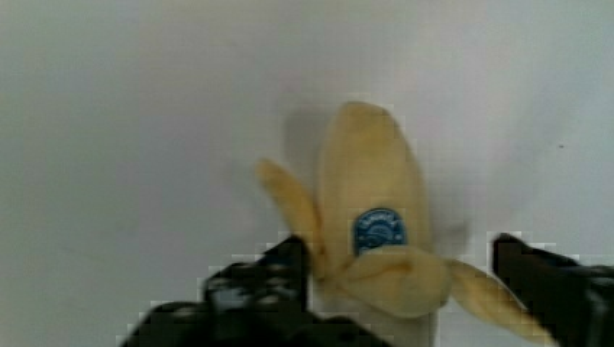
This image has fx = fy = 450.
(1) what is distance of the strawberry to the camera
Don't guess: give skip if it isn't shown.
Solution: skip
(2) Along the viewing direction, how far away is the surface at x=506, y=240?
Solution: 16.5 cm.
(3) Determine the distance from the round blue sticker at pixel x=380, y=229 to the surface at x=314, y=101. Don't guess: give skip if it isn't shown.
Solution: 5.3 cm.
